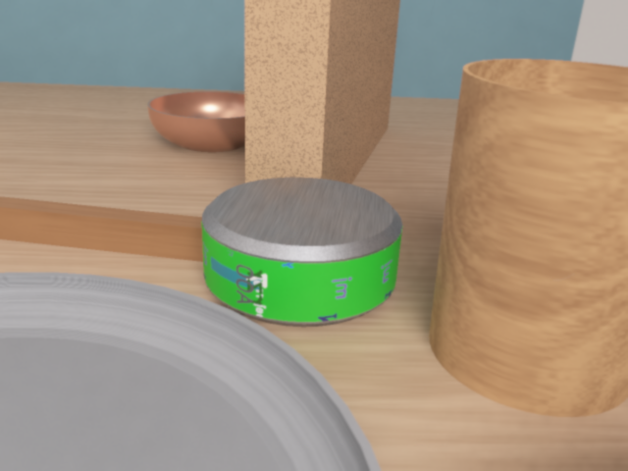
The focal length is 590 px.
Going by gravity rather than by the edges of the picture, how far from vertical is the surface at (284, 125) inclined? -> 0°
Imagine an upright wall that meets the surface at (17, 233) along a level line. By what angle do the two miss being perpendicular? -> 90°
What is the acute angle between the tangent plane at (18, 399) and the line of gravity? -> 90°
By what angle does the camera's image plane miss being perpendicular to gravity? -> 65°
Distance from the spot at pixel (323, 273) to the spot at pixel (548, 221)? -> 83 mm
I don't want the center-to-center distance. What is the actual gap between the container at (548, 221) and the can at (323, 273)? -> 19 mm
